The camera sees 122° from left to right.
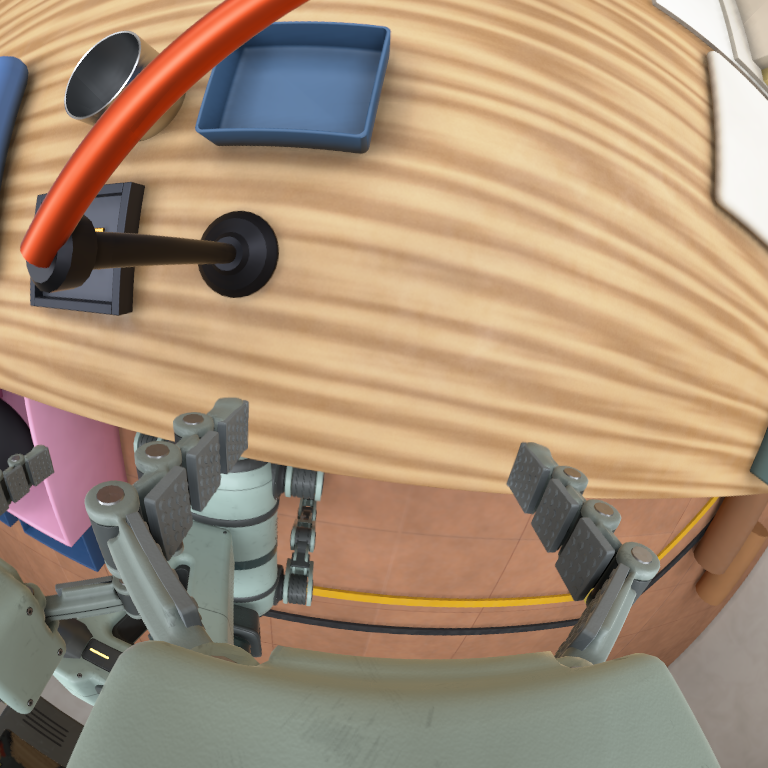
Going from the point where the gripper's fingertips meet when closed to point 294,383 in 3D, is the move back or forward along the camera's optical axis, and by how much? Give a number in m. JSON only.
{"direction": "forward", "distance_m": 0.304}

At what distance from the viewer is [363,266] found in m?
0.408

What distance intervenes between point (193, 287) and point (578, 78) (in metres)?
0.606

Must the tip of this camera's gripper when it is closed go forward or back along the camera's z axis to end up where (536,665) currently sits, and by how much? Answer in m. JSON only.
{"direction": "back", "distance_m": 0.108}

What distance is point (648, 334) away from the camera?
43.6 cm

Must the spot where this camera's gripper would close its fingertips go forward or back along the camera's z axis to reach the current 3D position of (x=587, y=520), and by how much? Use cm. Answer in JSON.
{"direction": "back", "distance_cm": 5.2}

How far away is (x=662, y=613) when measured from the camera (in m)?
1.952

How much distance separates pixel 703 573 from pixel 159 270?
3.699 metres

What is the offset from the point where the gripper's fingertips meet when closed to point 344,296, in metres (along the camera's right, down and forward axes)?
(-0.048, -0.131, 0.272)

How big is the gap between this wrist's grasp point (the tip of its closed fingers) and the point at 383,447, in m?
0.340

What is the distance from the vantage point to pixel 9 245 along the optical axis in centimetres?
36.0

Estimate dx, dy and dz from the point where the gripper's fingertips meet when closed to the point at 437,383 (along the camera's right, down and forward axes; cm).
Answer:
(6.8, -2.7, 30.7)

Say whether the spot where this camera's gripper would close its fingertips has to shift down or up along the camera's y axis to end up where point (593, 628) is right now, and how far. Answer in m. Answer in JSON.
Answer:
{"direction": "down", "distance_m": 0.026}

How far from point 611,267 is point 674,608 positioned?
3.432m

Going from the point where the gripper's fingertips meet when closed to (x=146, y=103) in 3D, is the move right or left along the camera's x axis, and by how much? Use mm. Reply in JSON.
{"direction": "left", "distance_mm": 97}

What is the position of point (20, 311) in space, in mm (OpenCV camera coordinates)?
(-655, -131, 400)

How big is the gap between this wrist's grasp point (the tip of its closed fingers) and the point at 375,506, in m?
1.382

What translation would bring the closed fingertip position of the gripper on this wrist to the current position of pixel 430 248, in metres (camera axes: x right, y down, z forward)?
(0.054, -0.186, 0.255)

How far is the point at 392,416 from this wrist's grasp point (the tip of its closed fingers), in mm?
321

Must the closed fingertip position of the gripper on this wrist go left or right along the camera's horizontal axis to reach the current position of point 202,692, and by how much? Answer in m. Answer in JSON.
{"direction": "left", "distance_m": 0.021}
